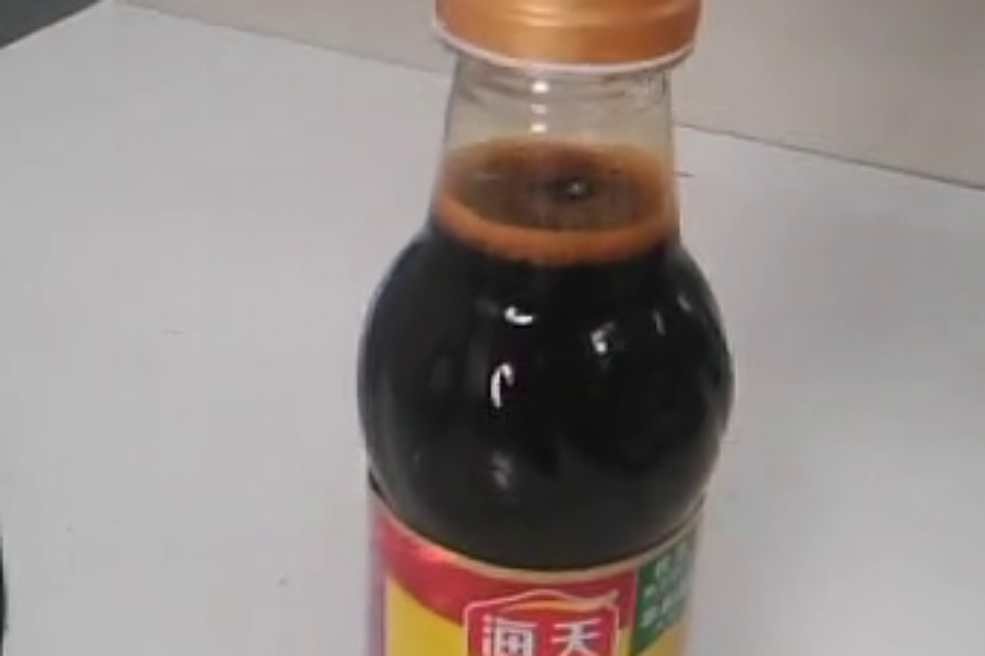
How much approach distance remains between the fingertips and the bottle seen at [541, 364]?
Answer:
94 mm
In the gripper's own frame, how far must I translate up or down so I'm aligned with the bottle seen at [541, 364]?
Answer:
Down 37 mm
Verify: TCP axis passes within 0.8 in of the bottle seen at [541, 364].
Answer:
No
